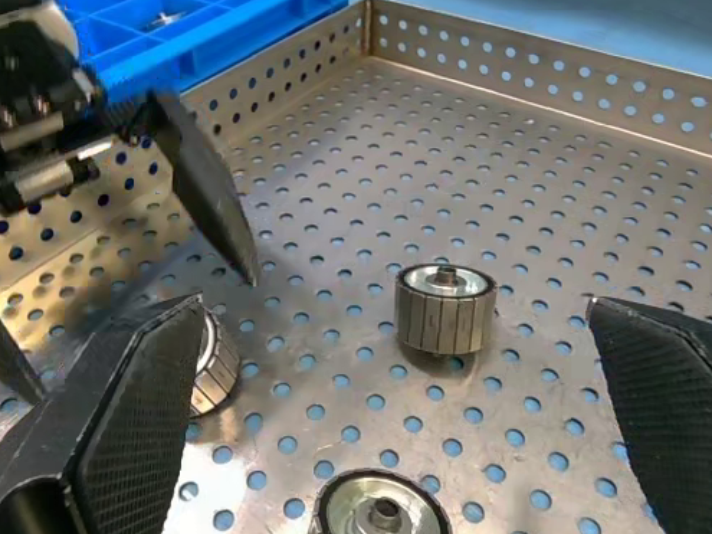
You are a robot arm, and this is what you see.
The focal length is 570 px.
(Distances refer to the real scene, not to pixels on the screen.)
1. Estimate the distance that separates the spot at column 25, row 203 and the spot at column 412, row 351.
15 centimeters
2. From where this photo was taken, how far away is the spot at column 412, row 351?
22 centimeters
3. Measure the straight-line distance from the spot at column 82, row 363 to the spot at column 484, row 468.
15 centimeters
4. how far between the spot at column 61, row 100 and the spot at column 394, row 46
27 centimeters
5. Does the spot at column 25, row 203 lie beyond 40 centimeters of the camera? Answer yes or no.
no
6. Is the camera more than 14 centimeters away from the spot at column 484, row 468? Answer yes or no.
yes
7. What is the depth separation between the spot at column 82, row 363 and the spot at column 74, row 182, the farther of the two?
12 centimeters
